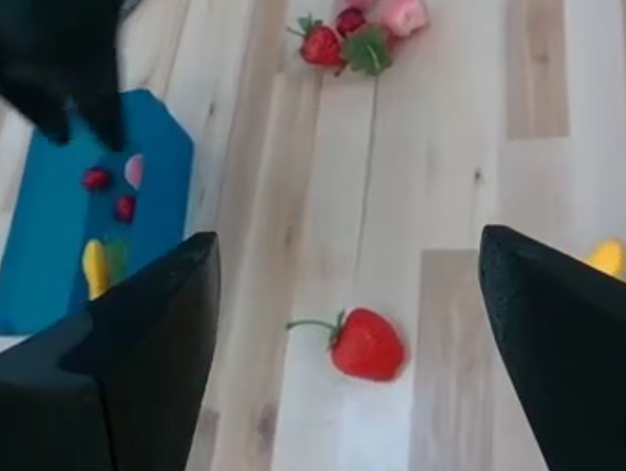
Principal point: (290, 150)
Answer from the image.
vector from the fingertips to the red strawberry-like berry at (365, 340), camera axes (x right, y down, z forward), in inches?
(1.3, 3.7, 9.6)
